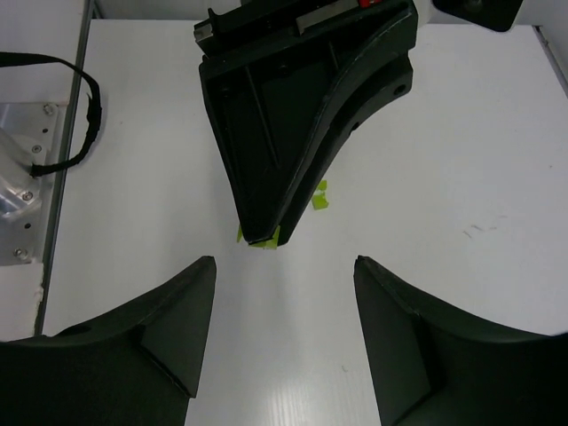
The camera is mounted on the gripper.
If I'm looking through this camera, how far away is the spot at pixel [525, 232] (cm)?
43
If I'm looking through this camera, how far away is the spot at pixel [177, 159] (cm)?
42
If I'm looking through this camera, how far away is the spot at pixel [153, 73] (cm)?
47
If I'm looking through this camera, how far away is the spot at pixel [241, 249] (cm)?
39
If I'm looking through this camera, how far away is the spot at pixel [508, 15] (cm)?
16
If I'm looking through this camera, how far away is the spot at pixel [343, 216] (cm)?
41
